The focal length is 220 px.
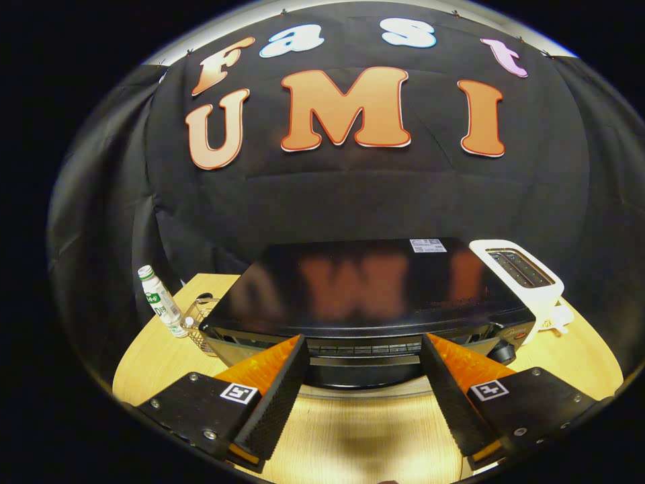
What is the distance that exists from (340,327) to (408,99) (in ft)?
1.971

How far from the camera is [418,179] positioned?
51.6 cm

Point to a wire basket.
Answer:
[192, 324]

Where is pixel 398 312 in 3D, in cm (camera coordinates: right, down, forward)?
(5.8, 6.5, 15.8)

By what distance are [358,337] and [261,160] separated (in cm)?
57.9

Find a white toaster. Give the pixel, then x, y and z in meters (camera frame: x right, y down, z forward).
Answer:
(523, 272), at (0.292, 0.049, 0.220)

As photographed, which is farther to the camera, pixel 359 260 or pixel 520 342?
pixel 359 260

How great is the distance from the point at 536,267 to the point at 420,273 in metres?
0.233

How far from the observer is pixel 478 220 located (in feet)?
1.717

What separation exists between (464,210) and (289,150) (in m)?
0.520

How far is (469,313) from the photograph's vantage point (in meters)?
0.139

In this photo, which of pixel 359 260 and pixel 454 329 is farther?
pixel 359 260

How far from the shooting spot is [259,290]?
213mm

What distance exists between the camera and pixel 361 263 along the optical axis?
0.788ft

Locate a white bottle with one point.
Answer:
(160, 302)

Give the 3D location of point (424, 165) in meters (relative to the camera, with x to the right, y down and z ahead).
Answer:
(0.255, -0.233, 0.497)

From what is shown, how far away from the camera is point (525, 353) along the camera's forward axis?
205 millimetres

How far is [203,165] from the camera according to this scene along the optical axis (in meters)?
0.607

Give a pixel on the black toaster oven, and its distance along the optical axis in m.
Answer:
[369, 296], 0.184 m

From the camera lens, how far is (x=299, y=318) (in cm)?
16.9

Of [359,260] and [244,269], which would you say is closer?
[359,260]
